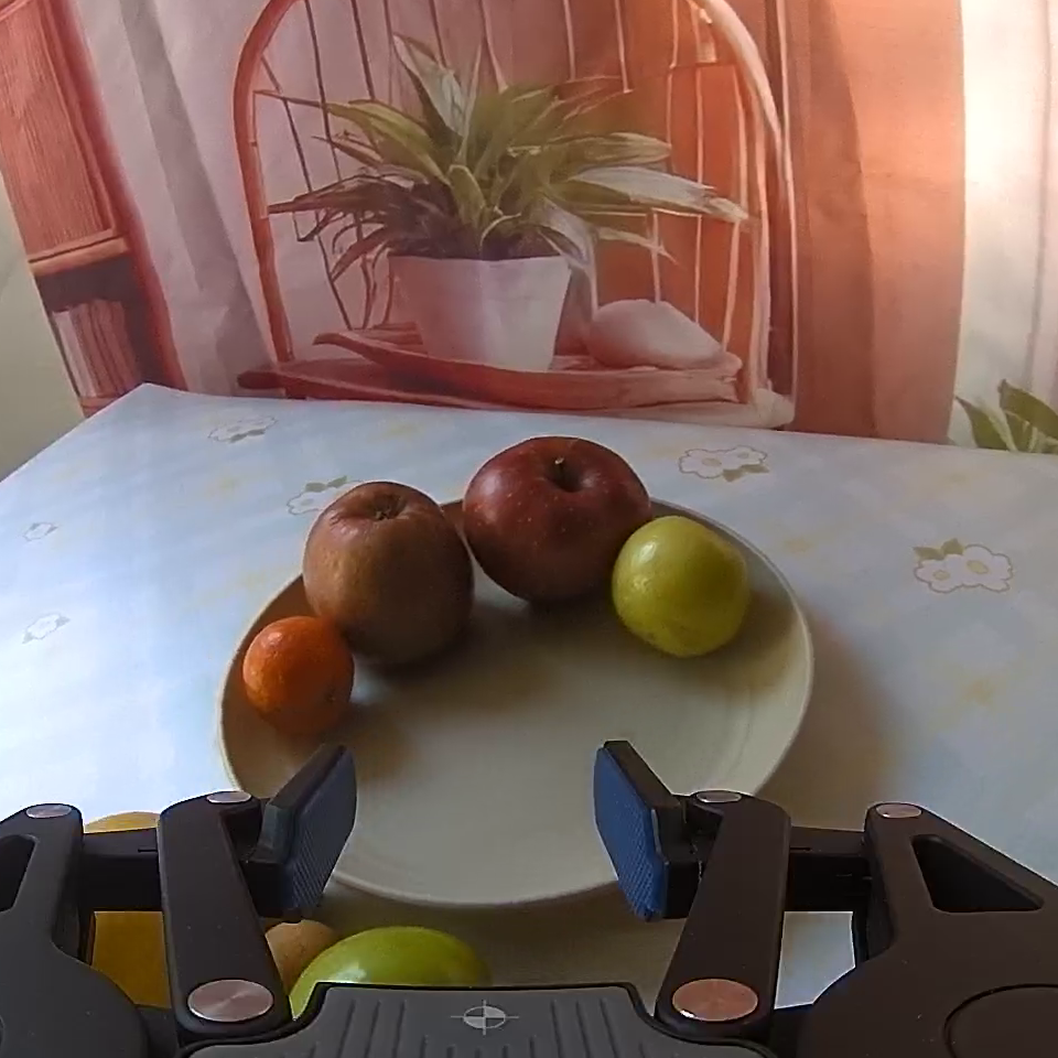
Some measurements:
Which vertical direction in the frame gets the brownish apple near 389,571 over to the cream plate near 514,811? Down
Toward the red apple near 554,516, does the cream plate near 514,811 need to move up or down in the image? Up
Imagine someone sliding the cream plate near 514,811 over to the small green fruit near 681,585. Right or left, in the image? Right
